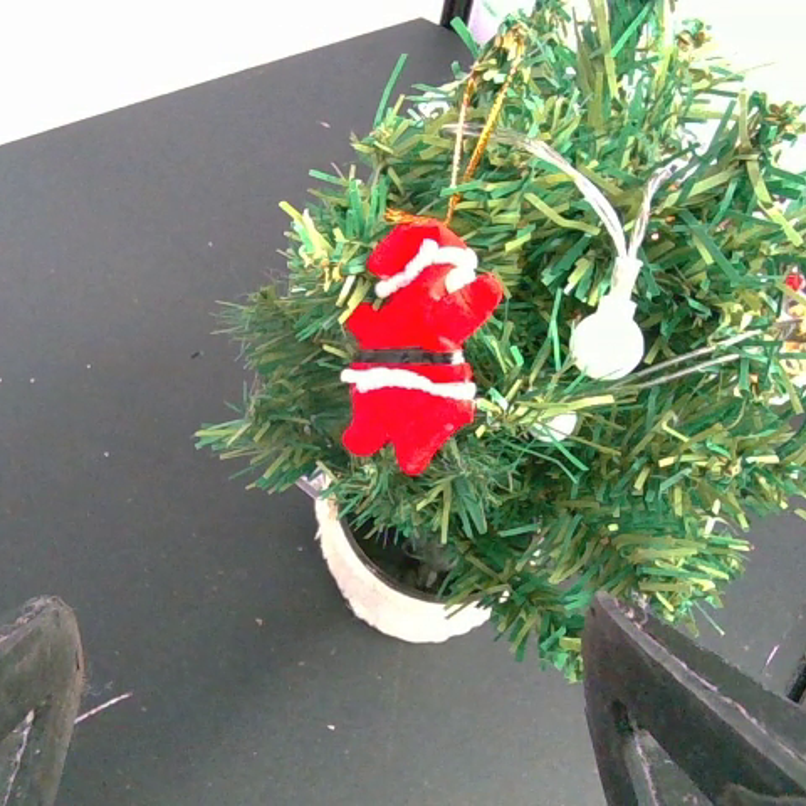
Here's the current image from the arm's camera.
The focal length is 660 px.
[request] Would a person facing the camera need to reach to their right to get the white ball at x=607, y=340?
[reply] no
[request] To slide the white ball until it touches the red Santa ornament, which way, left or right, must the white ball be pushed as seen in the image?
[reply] left
